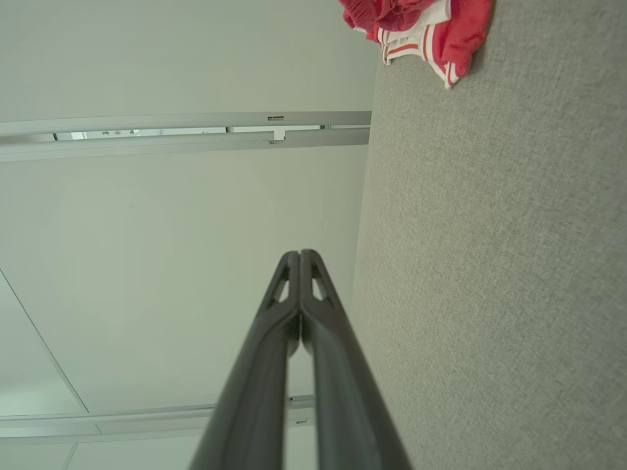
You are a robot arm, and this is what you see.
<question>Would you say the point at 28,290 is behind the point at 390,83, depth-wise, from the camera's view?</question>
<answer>Yes.</answer>
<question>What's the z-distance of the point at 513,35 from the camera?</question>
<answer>16.9 cm.</answer>
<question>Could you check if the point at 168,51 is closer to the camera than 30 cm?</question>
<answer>No.</answer>
